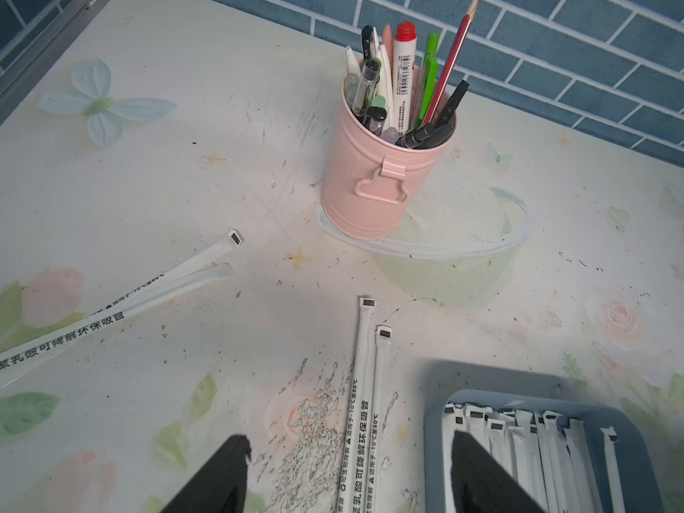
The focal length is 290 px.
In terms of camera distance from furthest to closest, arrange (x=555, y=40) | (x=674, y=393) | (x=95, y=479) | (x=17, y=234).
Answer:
(x=555, y=40), (x=674, y=393), (x=17, y=234), (x=95, y=479)

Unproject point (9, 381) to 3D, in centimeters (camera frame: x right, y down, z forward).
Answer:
(-22.8, 8.0, 19.7)

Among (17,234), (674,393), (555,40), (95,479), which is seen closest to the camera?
(95,479)

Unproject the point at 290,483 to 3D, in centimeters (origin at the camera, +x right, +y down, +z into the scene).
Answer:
(-3.8, 15.6, 20.2)

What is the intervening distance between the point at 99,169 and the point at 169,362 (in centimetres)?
18.6

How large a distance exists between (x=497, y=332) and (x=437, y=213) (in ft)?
0.456

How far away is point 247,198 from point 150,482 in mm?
227

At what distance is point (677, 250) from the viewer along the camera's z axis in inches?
16.33

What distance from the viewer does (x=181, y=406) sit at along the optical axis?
0.211 metres

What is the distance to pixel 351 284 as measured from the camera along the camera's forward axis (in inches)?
10.96

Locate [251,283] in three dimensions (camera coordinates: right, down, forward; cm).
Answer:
(-8.2, 2.4, 26.0)

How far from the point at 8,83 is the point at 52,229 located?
0.176 m

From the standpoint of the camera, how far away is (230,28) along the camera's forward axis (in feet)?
1.334

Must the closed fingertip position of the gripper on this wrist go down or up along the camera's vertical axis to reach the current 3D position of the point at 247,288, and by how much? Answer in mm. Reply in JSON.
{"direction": "up", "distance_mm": 29}

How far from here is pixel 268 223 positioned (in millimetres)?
289

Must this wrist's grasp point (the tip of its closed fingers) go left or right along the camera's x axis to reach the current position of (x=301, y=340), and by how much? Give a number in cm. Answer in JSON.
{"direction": "left", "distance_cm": 3.7}

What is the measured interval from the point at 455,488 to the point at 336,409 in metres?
0.161

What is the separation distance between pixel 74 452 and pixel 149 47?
0.397 m

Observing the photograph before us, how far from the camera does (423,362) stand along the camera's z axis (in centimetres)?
26.1

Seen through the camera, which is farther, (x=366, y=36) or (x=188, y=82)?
(x=188, y=82)

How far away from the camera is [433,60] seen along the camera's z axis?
23.0 cm

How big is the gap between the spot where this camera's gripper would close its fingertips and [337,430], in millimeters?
151

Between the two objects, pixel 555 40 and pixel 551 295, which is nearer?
pixel 551 295

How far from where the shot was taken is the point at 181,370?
22.1 centimetres

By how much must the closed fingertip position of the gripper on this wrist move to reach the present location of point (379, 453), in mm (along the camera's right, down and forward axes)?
(28, 91, 128)

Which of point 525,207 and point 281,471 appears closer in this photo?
point 281,471

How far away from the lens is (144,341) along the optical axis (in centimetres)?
22.4
